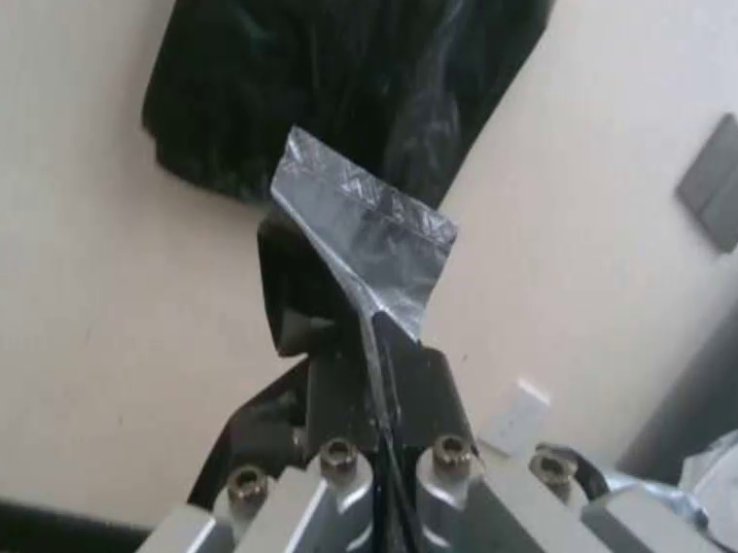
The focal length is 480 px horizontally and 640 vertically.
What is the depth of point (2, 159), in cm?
36.9
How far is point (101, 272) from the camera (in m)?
0.433
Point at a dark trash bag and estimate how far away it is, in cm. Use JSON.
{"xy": [439, 56], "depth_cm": 27.8}
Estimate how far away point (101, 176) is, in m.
0.397
